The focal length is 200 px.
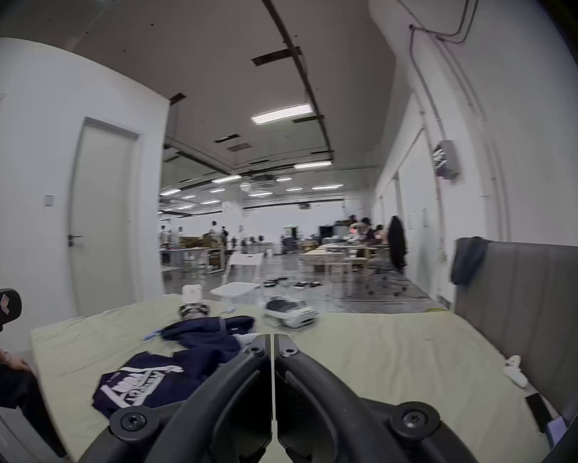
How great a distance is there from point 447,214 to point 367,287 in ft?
5.980

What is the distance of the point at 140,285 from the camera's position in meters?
1.884

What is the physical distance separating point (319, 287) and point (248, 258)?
1787 millimetres

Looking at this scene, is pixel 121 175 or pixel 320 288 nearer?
pixel 121 175

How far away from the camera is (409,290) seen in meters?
2.803

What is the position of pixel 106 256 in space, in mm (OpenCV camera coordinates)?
(-1938, 223, 1547)

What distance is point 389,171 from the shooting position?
4907 millimetres

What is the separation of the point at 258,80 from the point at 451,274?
18.053 ft

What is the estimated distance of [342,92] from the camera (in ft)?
16.035

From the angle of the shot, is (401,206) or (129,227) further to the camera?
(401,206)

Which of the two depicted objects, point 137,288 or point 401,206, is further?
point 401,206

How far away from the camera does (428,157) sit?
2236mm

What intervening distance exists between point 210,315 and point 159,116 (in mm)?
2808

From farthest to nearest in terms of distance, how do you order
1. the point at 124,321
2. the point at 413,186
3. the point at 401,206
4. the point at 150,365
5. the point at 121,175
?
the point at 401,206, the point at 413,186, the point at 121,175, the point at 124,321, the point at 150,365

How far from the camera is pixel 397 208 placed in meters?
4.463

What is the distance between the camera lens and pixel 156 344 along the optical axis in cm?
58.6

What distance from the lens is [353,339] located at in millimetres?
691

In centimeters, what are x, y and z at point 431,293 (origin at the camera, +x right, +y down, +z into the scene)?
(203.4, 81.8, 231.8)

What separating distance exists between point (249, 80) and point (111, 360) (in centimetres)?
572.1

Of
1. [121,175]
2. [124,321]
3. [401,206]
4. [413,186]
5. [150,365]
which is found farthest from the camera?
[401,206]

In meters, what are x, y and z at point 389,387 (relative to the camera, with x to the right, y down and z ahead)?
(0.277, 0.400, 0.385)

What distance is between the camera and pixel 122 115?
159.7cm

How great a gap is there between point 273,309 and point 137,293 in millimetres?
1993
